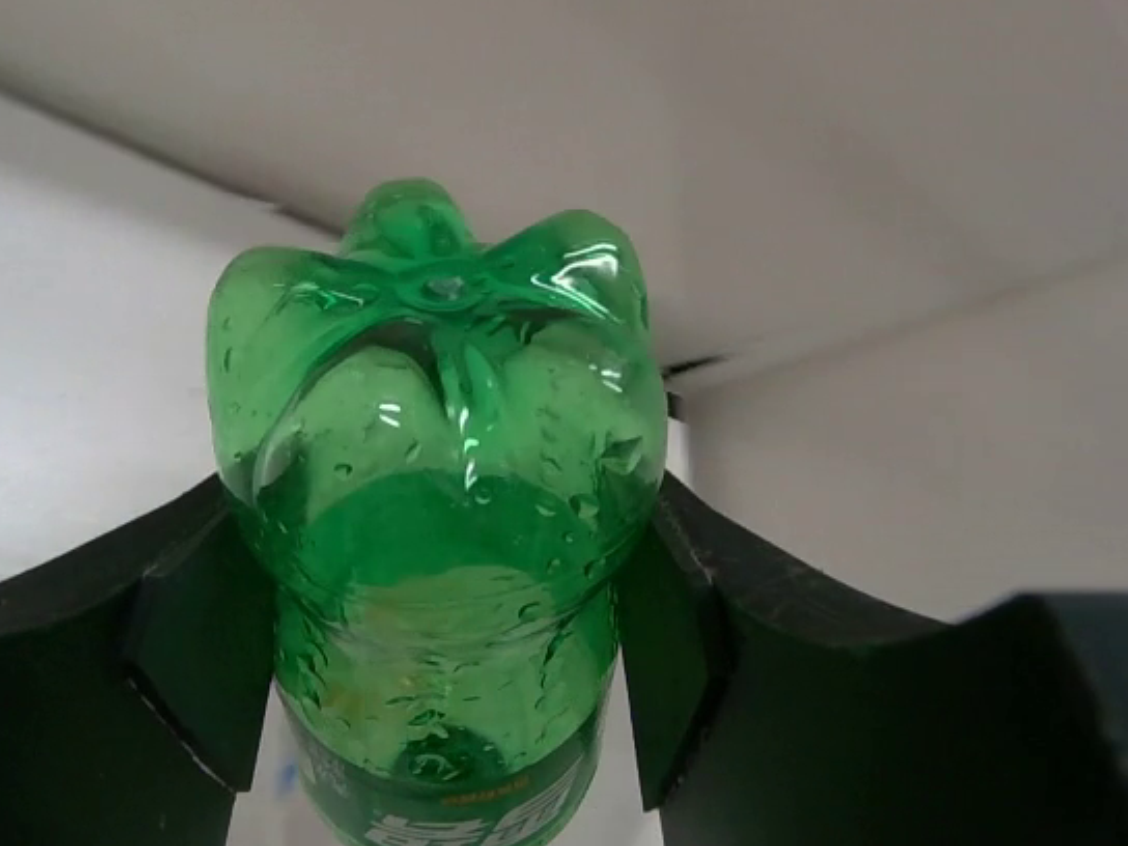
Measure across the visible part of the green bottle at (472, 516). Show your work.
Physical size ~ 5.3 cm
Endpoints: (250, 543), (656, 495)
Size in the image = sqrt((656 - 250)**2 + (543 - 495)**2) = 409 px
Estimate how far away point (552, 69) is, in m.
0.525
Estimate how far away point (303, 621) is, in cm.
10.4
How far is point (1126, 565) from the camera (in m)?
0.663
